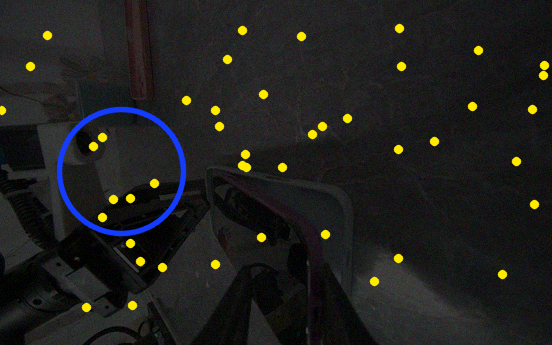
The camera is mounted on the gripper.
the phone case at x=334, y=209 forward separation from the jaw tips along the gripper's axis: 32 millimetres.
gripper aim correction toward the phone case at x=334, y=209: 32 millimetres to the right, 13 millimetres up.
